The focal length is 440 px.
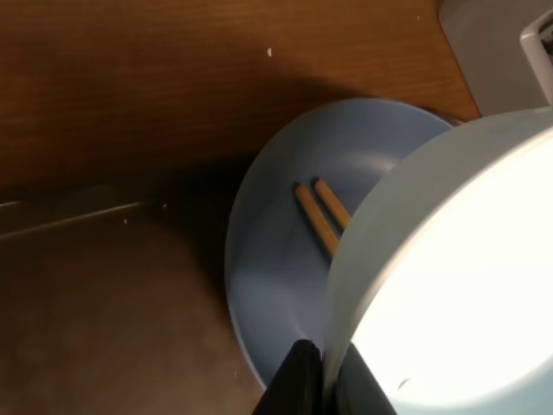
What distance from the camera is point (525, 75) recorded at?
0.308m

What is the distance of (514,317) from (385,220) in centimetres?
7.8

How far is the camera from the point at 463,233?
0.122 meters

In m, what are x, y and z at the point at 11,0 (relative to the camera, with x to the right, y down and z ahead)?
(-0.149, -0.117, 0.260)

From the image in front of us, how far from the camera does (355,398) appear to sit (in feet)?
0.220

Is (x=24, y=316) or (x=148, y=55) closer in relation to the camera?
(x=24, y=316)

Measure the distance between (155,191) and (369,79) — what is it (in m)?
0.179

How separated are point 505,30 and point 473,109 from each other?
0.212 ft

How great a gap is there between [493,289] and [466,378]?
3.2cm

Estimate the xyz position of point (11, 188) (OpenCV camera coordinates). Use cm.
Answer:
(-13.3, -0.9, 23.3)

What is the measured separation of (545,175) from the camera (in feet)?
0.371

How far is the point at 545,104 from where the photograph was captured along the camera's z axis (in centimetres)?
29.9

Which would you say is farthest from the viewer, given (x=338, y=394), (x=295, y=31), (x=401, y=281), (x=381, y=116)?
(x=295, y=31)

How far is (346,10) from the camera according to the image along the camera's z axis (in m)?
0.338

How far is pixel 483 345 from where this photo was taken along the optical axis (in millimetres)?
136

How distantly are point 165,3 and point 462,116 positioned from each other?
0.238 meters

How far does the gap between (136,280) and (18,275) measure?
5.3 centimetres

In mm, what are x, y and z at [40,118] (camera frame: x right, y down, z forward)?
(-126, -48, 247)

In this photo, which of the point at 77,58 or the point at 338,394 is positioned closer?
the point at 338,394

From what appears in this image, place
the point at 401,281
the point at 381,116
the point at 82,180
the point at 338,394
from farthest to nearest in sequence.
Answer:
the point at 381,116
the point at 82,180
the point at 401,281
the point at 338,394

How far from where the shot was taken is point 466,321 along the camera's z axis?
13.4 cm

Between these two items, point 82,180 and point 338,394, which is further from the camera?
point 82,180

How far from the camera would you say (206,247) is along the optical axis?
253mm
